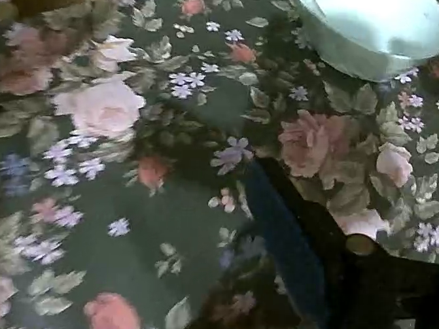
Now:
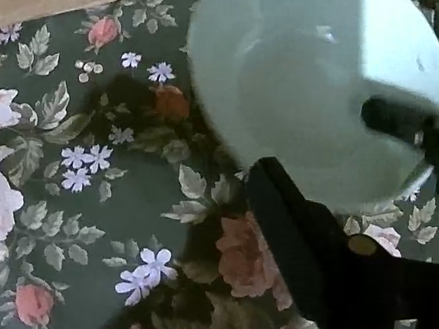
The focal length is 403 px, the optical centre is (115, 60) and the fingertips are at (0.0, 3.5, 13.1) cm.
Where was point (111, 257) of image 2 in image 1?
[207, 141]
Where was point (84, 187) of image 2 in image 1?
[187, 96]
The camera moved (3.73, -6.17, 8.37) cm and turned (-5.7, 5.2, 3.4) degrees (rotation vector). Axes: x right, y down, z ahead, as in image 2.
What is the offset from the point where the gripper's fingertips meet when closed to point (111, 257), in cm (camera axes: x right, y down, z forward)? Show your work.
Same point in image 1: (207, 141)
Lens distortion: too large to triangulate
Depth by eye ≈ 15.7 cm
Right of the camera ≈ -0.2 cm
Down from the camera ≈ 8.4 cm
From the fingertips = (right, down, depth) − fingertips = (-0.2, 8.4, 15.7) − (0.0, 3.5, 13.1) = (-0.2, 4.9, 2.6) cm
If I closed now, would that point be between the fingertips? no
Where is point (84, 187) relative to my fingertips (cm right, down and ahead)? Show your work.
Same point in image 1: (187, 96)
Lens distortion: small
With the camera's turn undone = (187, 96) rotated by (5.7, -5.2, -3.4) degrees = (150, 52)
Shift in y = 52 − 187 = -135 px
Pixels from centre = 52 − 60 = -8 px
Depth = (focal length × move down − pixels from centre × move ahead) ÷ shift = (403 × (-6.17) − (-8) × 8.37) ÷ (-135) = (-2486.51 − (-66.96)) ÷ (-135) = -2419.55 ÷ (-135) = 17.9 cm
Right of the camera ≈ -1.4 cm
Down from the camera ≈ 5.9 cm
From the fingertips = (right, down, depth) − fingertips = (-1.4, 5.9, 17.9) − (0.0, 3.5, 13.1) = (-1.4, 2.4, 4.8) cm
If I closed now, would that point be between the fingertips? no
